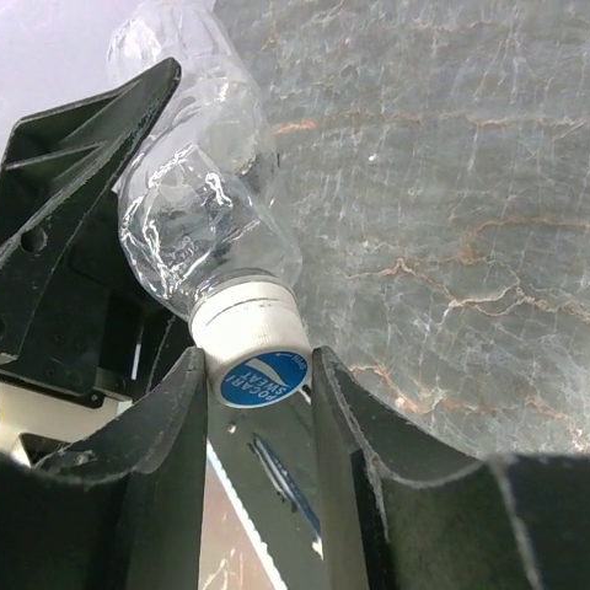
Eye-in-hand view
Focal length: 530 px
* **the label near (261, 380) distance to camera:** 5.5 inches.
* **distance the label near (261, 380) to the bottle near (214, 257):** 1.5 inches.
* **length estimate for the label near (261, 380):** 0.9 inches.
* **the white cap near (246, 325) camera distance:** 5.4 inches.
